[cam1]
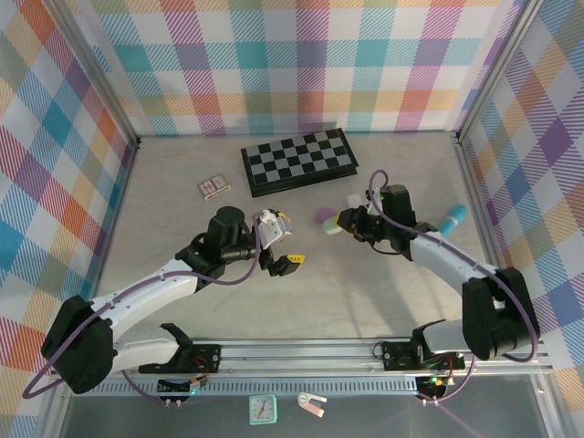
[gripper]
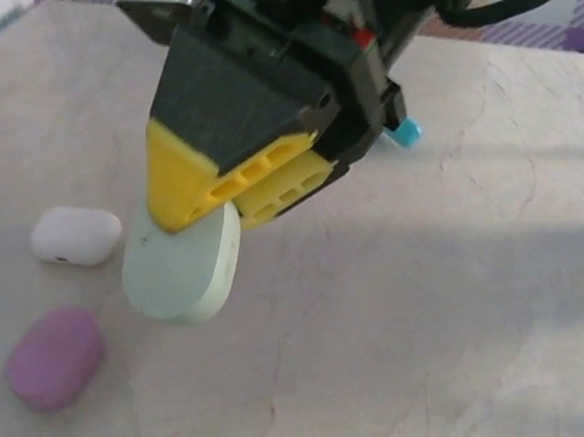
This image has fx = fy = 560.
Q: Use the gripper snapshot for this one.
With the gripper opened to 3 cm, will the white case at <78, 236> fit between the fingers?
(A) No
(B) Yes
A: (A) No
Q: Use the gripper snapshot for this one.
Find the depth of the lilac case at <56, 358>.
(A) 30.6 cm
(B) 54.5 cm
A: (A) 30.6 cm
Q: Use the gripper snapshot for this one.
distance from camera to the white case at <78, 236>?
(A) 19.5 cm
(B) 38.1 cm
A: (B) 38.1 cm
